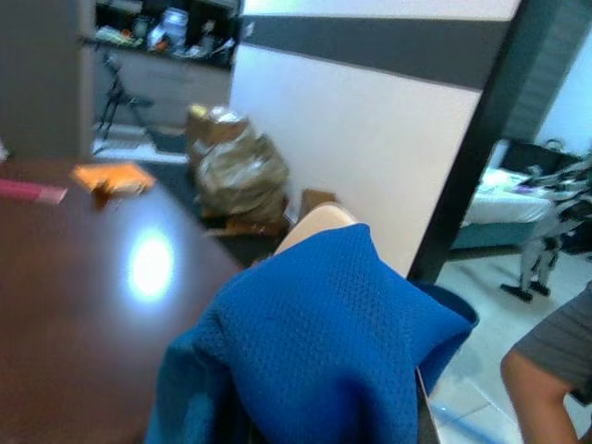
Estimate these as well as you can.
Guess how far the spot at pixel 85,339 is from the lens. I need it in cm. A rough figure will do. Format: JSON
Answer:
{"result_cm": 38}
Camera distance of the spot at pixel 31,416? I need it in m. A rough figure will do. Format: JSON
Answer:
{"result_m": 0.31}
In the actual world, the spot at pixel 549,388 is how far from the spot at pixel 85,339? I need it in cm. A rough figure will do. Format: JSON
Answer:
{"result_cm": 87}
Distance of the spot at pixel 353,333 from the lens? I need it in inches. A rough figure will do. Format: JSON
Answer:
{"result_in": 3}
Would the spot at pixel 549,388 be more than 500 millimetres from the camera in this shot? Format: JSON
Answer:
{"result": true}
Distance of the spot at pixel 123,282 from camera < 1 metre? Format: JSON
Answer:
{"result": true}
